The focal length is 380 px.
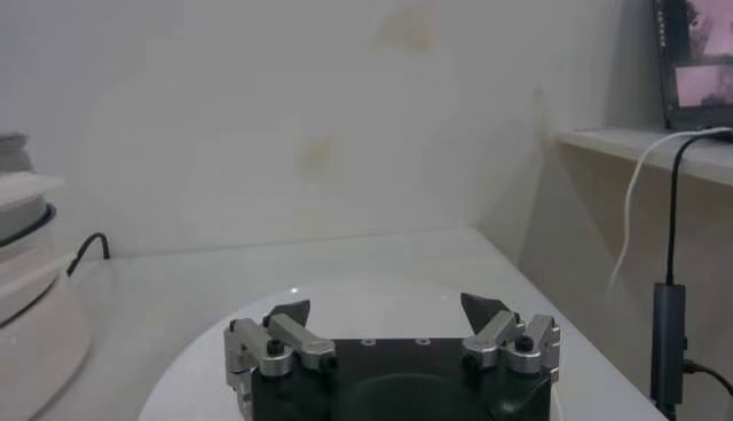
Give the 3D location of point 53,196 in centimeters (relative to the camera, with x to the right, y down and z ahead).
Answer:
(-48.6, -3.3, 57.4)

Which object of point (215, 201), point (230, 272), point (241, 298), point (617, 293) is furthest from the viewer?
point (617, 293)

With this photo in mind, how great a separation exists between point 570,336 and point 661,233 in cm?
46.8

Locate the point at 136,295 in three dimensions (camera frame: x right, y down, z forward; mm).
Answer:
(-308, 104, 496)

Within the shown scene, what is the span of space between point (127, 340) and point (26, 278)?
0.169 m

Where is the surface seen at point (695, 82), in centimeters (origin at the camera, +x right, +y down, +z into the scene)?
(45.2, -18.6, 51.7)

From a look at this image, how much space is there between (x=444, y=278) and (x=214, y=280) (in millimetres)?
316

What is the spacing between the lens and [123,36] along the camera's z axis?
0.515 metres

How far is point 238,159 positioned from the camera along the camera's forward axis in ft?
1.912

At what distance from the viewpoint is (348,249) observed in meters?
0.593

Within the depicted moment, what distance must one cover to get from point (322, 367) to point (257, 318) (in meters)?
0.270

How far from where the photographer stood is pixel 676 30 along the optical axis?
522 mm

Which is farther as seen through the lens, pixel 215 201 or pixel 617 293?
pixel 617 293

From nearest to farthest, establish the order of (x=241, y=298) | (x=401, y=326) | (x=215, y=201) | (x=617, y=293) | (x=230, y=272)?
(x=401, y=326) → (x=241, y=298) → (x=230, y=272) → (x=215, y=201) → (x=617, y=293)

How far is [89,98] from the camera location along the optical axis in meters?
0.537

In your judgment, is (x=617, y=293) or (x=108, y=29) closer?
(x=108, y=29)

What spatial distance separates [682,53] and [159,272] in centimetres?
81.0

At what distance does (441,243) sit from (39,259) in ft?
1.591

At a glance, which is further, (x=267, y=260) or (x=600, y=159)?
(x=600, y=159)

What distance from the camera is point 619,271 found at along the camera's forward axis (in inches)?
27.83

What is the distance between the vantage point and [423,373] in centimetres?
14.0

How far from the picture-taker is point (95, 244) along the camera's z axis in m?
0.600

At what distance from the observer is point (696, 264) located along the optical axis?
2.201 ft
